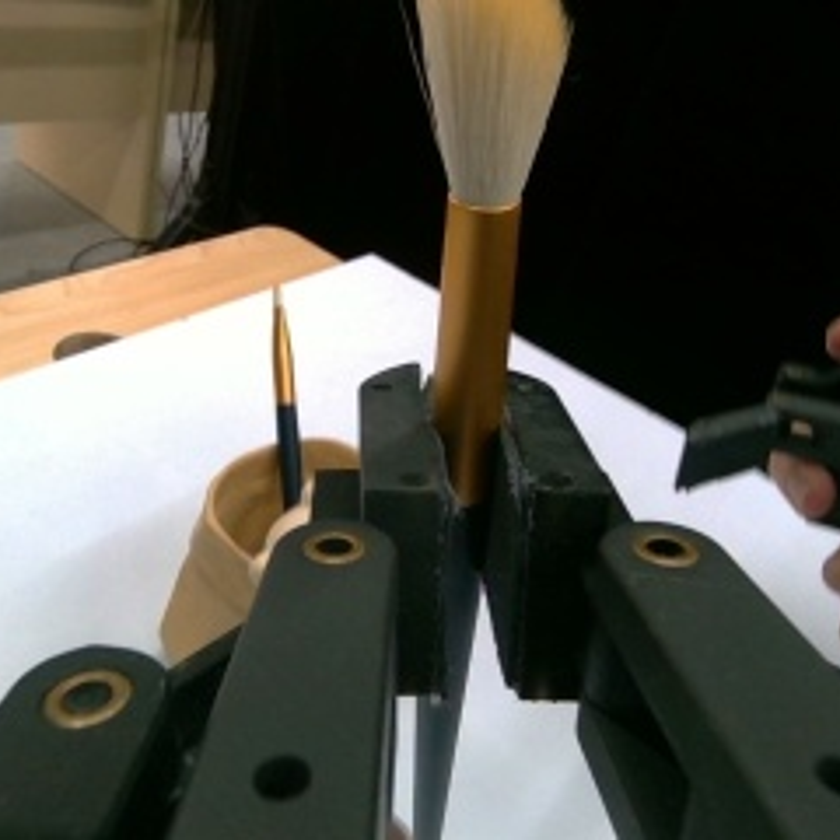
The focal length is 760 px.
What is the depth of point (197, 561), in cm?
24.5
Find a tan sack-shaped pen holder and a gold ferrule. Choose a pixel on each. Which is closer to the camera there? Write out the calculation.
Tan sack-shaped pen holder: pixel (232, 575), depth ≈ 23.3 cm
Gold ferrule: pixel (481, 246), depth ≈ 8.7 cm
Depths: 8.7 < 23.3
Closer: gold ferrule
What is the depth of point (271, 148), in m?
1.466
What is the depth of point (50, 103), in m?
1.607
